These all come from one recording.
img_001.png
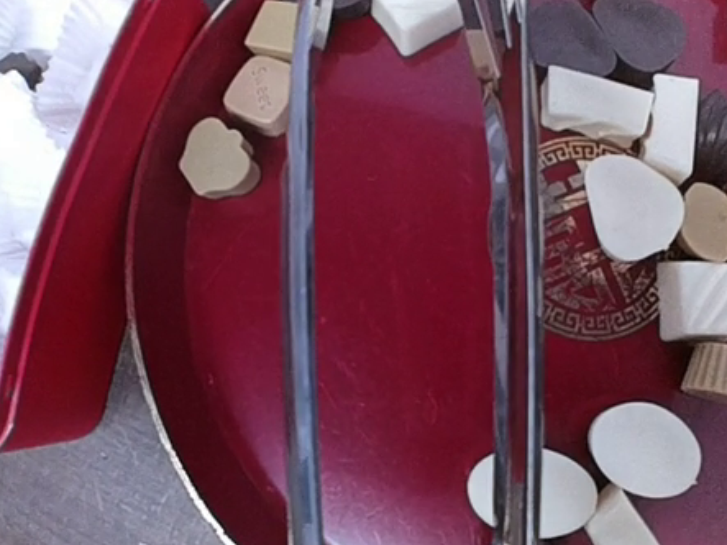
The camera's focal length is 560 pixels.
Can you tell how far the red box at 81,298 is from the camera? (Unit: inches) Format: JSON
{"result_in": 7}
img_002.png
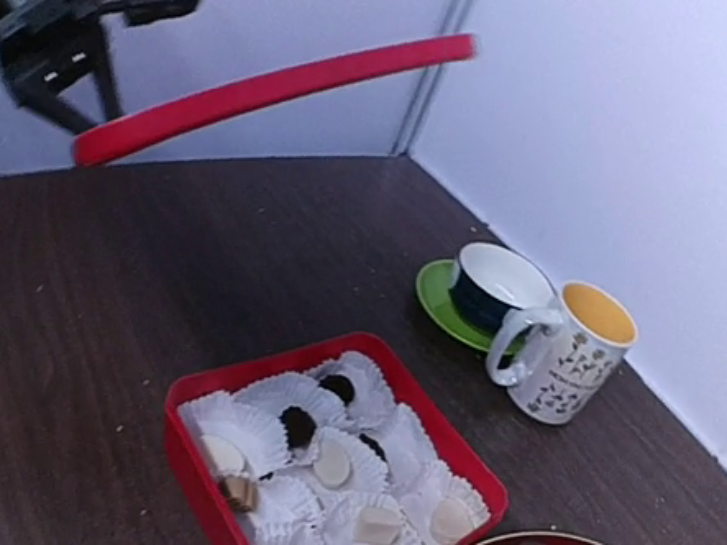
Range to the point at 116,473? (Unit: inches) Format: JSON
{"result_in": 13}
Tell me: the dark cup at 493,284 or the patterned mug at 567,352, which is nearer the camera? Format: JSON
{"result": "patterned mug"}
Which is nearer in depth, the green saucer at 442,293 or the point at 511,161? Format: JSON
{"result": "green saucer at 442,293"}
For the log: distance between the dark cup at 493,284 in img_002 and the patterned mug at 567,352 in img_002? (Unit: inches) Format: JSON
{"result_in": 5}
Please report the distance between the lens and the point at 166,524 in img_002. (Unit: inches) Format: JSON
{"result_in": 13}
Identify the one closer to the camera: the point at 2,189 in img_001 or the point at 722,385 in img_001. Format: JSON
{"result": "point at 722,385 in img_001"}
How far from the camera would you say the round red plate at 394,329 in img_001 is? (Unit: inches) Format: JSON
{"result_in": 7}
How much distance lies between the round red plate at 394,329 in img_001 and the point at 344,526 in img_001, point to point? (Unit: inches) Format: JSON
{"result_in": 3}
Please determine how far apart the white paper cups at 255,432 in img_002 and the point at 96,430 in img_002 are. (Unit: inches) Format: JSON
{"result_in": 5}
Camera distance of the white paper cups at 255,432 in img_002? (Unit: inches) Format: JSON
{"result_in": 15}
